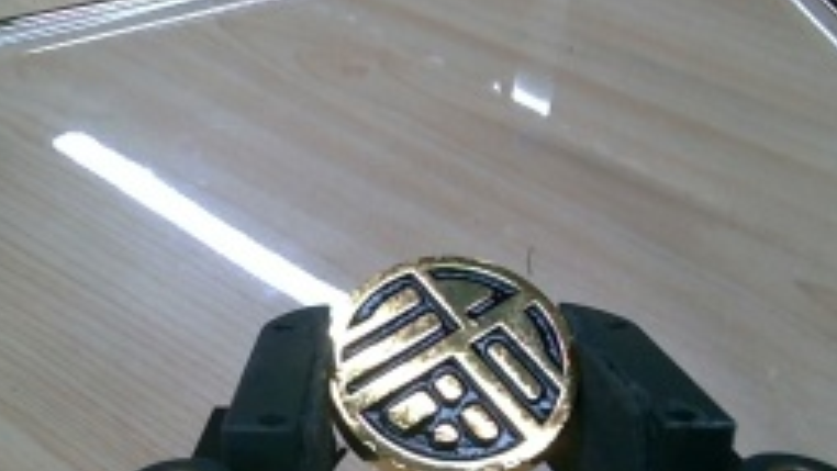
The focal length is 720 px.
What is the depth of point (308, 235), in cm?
21.3
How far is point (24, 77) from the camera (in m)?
0.256
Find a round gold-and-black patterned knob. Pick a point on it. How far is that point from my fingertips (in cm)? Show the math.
Where the fingertips would meet: pixel (437, 351), depth ≈ 11.2 cm
Round gold-and-black patterned knob: pixel (449, 370), depth ≈ 9.2 cm
Forward = object depth - fingertip depth = 9.2 - 11.2 = -2.0 cm
Right of the fingertips ≈ 0.0 cm
Down from the fingertips ≈ 0.1 cm
Total distance = √(forward² + right² + down²) = √((-2.0)² + 0.0² + 0.1²) = 2.0 cm
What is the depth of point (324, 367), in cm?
8.9
